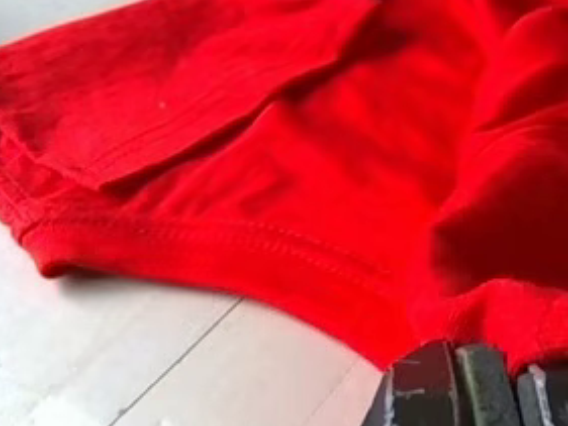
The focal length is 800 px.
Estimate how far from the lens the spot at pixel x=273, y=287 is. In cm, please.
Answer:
19.7 cm
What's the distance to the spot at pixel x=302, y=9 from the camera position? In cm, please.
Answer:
29.7 cm
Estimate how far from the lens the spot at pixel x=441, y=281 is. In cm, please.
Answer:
12.1 cm
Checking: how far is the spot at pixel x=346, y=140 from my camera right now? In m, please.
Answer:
0.239 m
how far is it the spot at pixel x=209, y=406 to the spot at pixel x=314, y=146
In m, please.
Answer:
0.092 m
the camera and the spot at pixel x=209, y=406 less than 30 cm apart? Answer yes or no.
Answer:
yes
